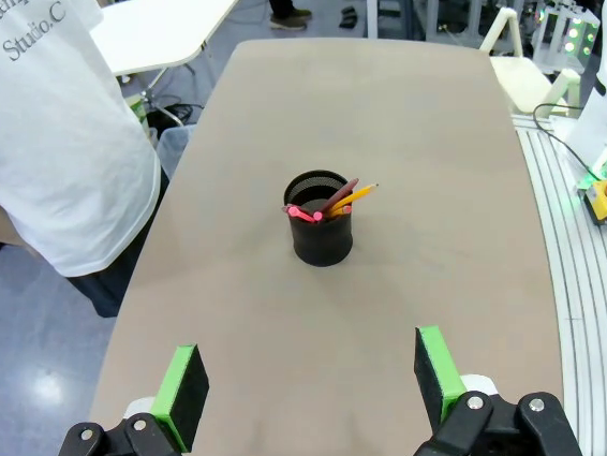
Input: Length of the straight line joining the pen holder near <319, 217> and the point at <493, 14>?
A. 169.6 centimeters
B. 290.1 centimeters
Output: B
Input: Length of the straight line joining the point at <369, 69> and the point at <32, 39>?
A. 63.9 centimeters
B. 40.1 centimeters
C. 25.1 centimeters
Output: A
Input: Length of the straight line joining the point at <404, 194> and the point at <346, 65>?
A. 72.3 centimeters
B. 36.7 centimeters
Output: B
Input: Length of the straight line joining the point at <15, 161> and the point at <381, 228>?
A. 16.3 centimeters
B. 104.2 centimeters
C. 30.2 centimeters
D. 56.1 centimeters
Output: D
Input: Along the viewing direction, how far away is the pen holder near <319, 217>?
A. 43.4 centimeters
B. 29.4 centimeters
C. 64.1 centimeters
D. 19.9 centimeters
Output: A
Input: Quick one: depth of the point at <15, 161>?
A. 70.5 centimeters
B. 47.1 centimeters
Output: B
